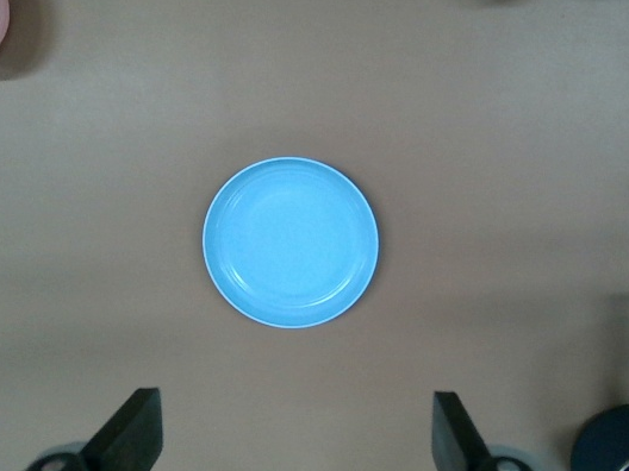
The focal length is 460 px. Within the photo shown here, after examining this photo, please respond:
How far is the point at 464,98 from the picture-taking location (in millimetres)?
508

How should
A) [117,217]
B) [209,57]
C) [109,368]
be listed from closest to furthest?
[209,57] → [117,217] → [109,368]

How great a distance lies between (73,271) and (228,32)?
0.340 m

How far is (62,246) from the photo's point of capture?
0.566 m

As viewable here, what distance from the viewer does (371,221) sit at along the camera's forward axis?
0.520 metres

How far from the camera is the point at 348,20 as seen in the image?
0.500 meters

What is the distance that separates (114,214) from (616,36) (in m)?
0.603

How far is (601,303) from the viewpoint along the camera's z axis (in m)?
0.545

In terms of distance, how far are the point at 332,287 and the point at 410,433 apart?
0.735ft

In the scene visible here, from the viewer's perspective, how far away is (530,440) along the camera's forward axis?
585mm

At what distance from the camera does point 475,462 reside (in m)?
0.111

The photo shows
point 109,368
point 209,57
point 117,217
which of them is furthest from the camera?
point 109,368

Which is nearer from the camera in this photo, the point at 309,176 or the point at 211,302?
the point at 309,176

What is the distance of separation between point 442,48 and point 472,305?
30.1 cm

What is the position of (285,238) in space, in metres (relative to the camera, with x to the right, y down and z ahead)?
(-0.034, 0.003, 0.545)

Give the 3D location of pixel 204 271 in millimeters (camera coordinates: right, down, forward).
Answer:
(-133, 44, 564)

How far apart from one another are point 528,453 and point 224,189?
51.3 cm

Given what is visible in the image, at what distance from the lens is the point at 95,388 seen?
0.601m

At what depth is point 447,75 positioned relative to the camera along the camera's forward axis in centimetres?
50.5

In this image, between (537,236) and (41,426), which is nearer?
(537,236)

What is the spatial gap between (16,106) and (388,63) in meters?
0.427

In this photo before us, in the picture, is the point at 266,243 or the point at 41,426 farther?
the point at 41,426

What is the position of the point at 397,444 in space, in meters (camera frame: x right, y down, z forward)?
(0.108, 0.273, 0.595)
